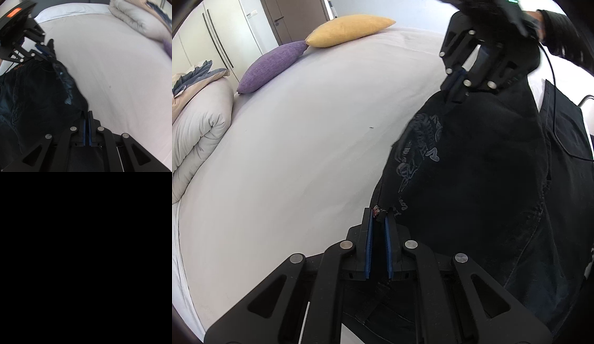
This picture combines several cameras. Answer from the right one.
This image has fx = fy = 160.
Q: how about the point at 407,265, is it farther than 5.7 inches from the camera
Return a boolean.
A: False
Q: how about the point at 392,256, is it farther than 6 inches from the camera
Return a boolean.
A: False
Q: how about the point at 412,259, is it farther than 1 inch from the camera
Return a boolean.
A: True
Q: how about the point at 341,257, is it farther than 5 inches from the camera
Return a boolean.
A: False
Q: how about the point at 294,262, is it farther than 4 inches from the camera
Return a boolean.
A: False
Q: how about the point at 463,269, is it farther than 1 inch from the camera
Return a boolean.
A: True
